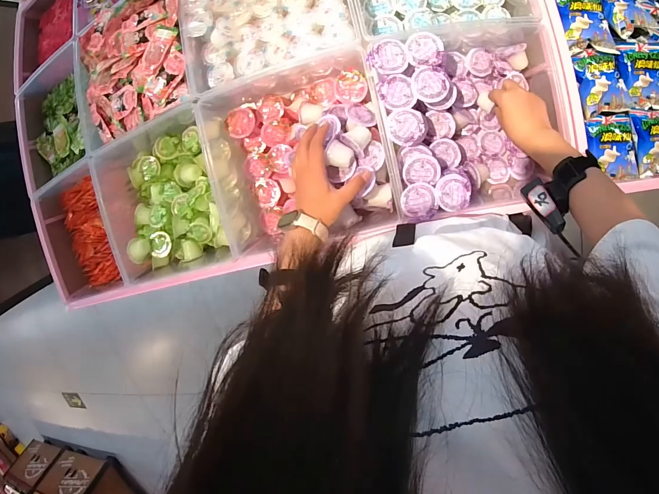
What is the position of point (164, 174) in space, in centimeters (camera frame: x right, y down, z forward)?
(-30.9, -13.3, 60.9)

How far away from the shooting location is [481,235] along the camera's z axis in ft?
0.97

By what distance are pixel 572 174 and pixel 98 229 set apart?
2.779ft

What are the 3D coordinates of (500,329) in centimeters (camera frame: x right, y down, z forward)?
(10.1, 4.9, 19.3)

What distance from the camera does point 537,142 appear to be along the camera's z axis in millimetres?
391

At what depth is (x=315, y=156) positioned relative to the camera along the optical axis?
0.46m

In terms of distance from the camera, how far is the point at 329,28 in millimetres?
439

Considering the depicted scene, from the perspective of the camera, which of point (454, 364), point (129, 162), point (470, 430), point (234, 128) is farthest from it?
point (129, 162)

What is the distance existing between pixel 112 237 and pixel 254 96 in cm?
34.9

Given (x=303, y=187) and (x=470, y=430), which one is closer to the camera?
(x=470, y=430)

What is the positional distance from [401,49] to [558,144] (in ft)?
0.78

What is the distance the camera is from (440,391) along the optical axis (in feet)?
0.58

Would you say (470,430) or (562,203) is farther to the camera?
(562,203)

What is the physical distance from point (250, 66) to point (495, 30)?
0.39m

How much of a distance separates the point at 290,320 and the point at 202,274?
1.453 ft

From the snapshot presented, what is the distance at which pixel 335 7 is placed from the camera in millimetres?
429

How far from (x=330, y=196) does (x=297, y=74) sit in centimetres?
24.5

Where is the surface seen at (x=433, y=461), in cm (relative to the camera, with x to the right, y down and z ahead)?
(4.9, 10.9, 15.3)

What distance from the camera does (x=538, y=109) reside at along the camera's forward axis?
15.44 inches

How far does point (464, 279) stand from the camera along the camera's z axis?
244 millimetres

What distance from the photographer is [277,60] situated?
46.1 centimetres

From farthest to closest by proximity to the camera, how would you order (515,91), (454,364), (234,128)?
(234,128), (515,91), (454,364)
